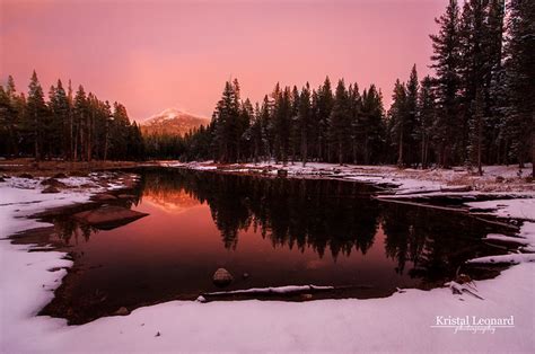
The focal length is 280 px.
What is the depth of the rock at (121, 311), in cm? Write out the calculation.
Edges: (113, 313), (129, 312)
Actual span ≈ 35.1 cm
Apparent span = sqrt((129 - 113)^2 + (313 - 312)^2) = 16 px
Distance = focal length * actual span / apparent span = 280 * 35.1 / 16 = 614.2 cm
